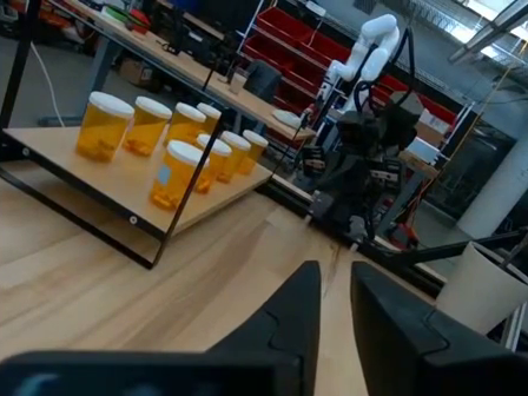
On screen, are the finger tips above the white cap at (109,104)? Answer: No.
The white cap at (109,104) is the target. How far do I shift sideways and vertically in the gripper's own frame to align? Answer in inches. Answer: Move the gripper 8.6 inches to the left and 1.2 inches up.
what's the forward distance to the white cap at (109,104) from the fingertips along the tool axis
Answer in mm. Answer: Looks like 315 millimetres.
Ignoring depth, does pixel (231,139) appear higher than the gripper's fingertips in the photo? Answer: Yes.
